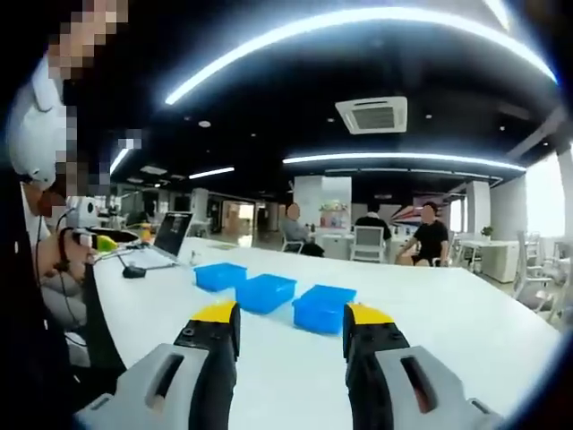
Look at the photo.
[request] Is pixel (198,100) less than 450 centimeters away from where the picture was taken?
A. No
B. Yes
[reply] B
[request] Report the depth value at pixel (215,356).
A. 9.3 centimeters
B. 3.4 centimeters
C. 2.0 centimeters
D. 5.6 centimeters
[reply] D
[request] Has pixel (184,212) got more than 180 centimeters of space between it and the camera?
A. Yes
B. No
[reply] B
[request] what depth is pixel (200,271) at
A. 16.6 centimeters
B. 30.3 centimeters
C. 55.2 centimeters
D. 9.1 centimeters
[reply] C
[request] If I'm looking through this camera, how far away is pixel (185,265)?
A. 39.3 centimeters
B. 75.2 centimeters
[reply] B
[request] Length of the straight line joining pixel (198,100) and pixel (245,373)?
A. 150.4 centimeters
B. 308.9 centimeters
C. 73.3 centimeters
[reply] B
